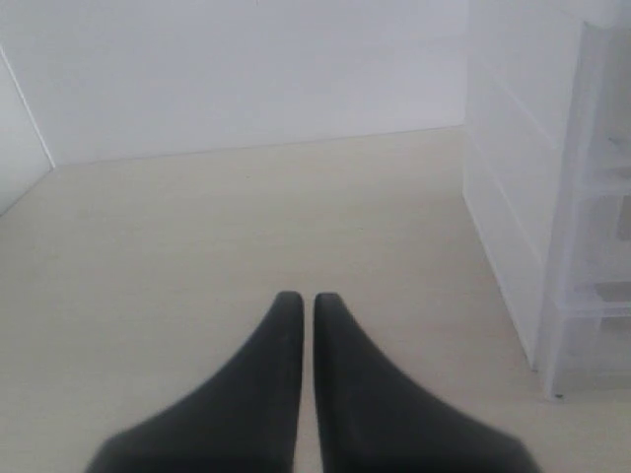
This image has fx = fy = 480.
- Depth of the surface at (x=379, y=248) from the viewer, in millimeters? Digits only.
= 361
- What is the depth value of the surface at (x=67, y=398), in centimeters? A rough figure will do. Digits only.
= 27
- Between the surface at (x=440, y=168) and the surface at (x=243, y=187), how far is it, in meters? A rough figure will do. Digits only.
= 0.19
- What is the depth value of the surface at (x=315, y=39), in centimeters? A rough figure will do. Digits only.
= 49
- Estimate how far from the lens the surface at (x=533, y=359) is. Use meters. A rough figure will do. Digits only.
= 0.25
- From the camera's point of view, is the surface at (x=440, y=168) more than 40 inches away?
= No
